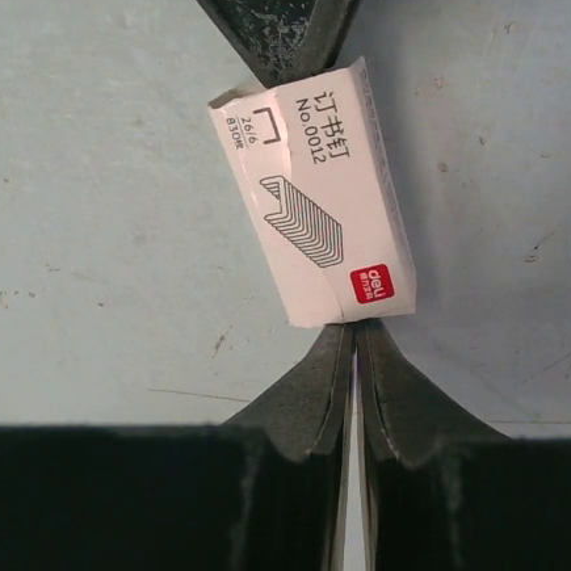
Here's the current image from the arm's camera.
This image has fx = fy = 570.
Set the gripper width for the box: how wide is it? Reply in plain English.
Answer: 3.0 centimetres or so.
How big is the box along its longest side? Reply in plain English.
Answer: Around 5.2 centimetres long.
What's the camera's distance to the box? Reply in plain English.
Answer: Its depth is about 11.1 centimetres.
